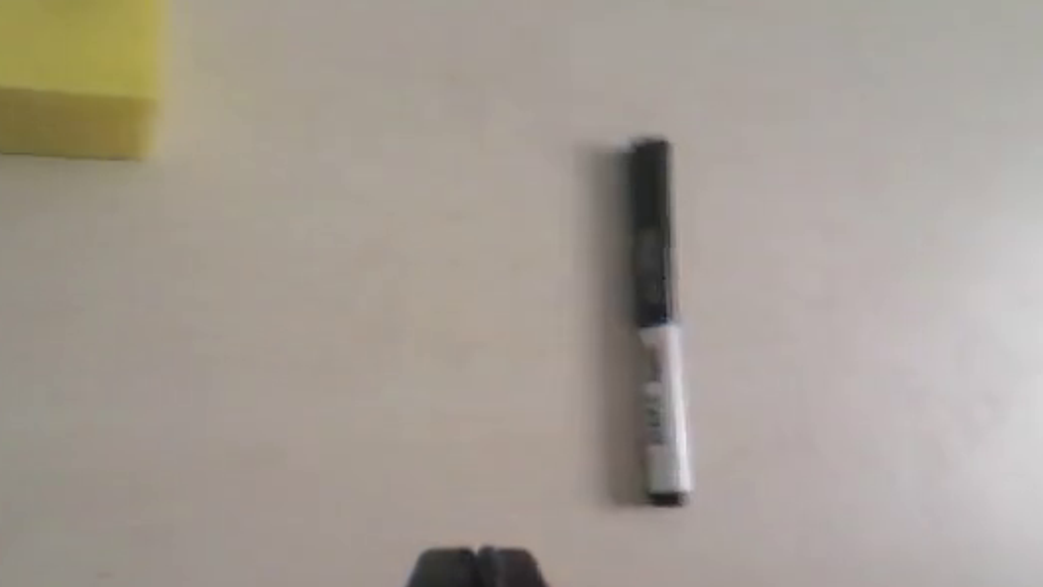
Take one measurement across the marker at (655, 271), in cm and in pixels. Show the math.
Real span ≈ 14.1 cm
Opposite edges: (646, 139), (671, 505)
Apparent span = √((671 - 646)² + (505 - 139)²) = 367 px
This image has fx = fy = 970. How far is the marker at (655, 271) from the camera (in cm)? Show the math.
Distance = focal length × real span / apparent span = 970 × 14.1 / 367 = 37.3 cm
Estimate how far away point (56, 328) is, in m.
0.307
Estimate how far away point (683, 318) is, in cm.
38.2
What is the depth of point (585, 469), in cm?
36.1
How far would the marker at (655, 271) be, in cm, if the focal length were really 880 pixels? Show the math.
Distance = focal length × real span / apparent span = 880 × 14.1 / 367 = 33.8 cm
